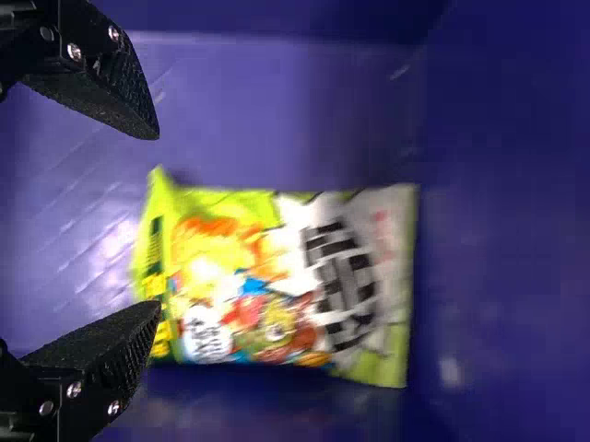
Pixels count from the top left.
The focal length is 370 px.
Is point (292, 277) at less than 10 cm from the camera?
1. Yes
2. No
2

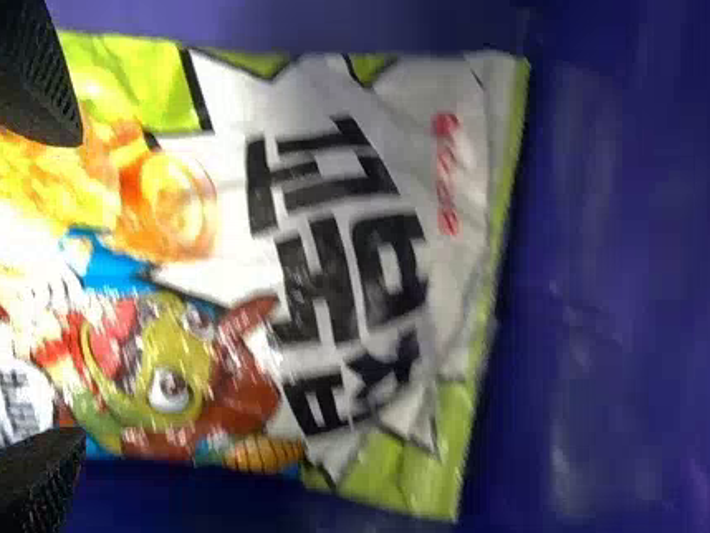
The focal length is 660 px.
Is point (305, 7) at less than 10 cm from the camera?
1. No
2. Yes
1

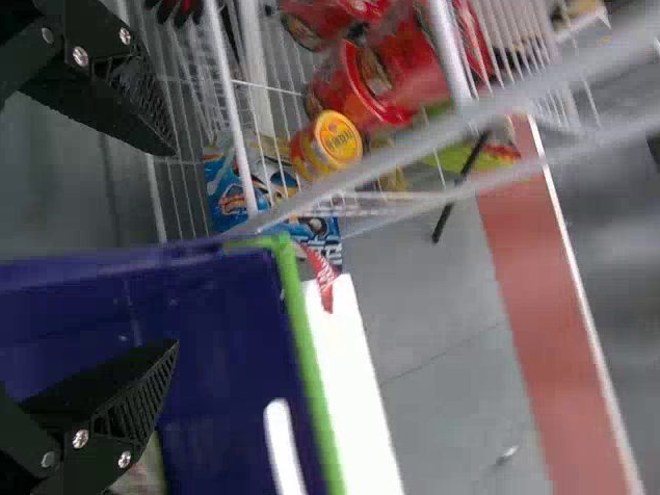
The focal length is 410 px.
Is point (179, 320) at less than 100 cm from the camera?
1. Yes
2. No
1

